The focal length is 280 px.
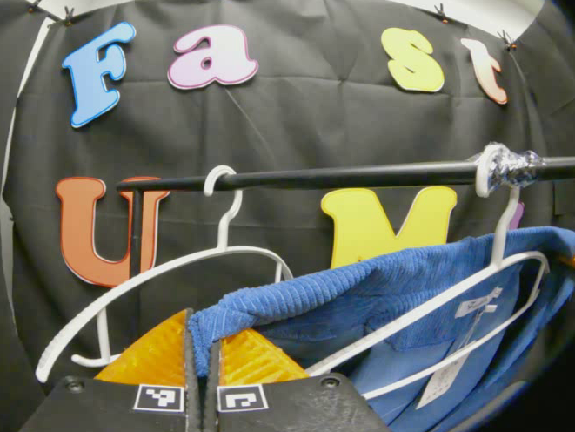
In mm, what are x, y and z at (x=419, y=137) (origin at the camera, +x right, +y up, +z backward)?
(333, 196, -597)

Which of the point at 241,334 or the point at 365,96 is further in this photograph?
the point at 365,96

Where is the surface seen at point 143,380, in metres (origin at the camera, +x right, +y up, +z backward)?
(-0.042, -0.066, -0.070)

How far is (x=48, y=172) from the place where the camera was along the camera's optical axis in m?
0.46

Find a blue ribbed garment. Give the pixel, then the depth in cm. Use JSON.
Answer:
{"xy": [396, 287], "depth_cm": 16.8}

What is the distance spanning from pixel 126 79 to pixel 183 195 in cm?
35.2

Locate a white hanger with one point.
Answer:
(498,249)

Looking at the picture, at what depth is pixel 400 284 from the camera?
0.549ft

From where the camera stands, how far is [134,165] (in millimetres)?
510

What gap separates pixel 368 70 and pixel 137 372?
0.73 meters

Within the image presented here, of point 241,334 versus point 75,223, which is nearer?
point 241,334

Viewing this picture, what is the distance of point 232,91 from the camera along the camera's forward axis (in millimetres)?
541

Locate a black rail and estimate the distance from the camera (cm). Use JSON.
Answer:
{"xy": [344, 177], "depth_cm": 19.0}

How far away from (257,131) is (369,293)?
47.7 cm

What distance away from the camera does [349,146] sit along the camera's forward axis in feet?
1.91

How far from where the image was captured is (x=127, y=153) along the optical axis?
50.6 cm

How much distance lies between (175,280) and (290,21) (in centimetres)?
77.3

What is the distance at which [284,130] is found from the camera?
56.4cm

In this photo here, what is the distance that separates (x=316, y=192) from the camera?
0.58 metres
